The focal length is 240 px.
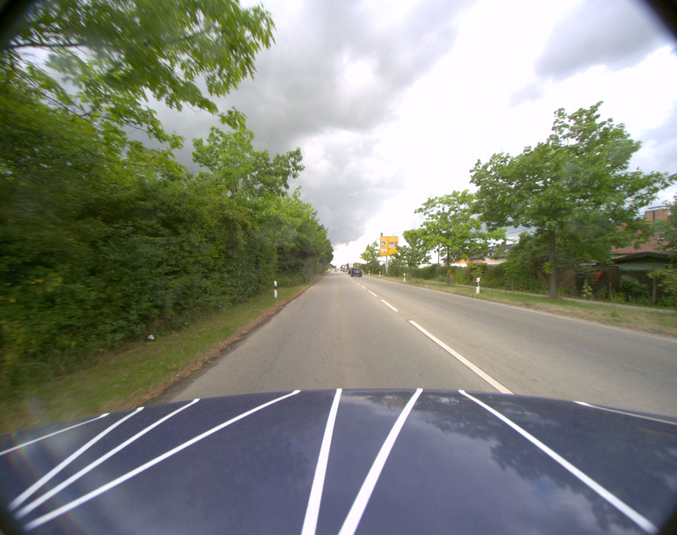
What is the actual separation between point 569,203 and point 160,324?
14.3 meters

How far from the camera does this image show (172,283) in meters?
5.81

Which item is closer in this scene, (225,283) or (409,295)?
(225,283)

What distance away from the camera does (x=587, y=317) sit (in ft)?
25.2

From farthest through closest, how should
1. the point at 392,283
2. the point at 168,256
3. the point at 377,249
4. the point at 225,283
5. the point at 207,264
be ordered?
the point at 377,249, the point at 392,283, the point at 225,283, the point at 207,264, the point at 168,256

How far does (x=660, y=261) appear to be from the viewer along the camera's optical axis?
12.0m

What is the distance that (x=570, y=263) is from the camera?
14.6 m

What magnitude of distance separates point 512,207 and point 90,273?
1444 cm

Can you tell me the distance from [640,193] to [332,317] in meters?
12.4

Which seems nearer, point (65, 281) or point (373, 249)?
point (65, 281)

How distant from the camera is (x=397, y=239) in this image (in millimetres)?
43433

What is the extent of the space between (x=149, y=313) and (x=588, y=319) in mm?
11936

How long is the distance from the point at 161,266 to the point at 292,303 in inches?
256

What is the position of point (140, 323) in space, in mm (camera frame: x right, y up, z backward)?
(-4171, -1116, -4988)

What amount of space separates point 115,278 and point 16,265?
1250 mm

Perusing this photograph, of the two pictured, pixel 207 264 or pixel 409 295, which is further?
pixel 409 295

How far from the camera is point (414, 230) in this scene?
62.8 ft

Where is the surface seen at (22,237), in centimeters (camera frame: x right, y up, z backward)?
(-464, 49, -348)

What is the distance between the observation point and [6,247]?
303 centimetres

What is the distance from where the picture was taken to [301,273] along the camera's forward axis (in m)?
22.4

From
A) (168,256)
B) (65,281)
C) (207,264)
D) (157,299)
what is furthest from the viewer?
(207,264)

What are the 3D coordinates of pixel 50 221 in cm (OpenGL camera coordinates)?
(-498, 83, -409)

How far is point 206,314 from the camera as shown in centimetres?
773
